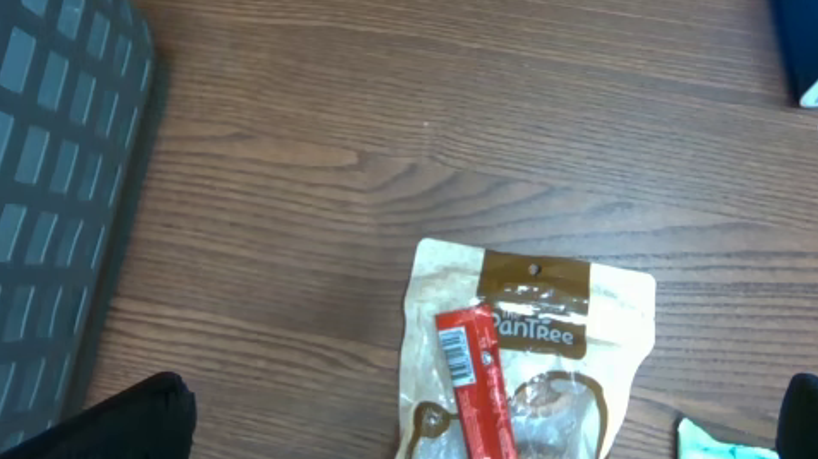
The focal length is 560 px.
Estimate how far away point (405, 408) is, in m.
0.340
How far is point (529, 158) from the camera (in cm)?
37.7
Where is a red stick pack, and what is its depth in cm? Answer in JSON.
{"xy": [467, 341], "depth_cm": 32.3}
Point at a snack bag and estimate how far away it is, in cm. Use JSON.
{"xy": [573, 307], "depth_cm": 34.2}
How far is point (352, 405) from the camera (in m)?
0.347
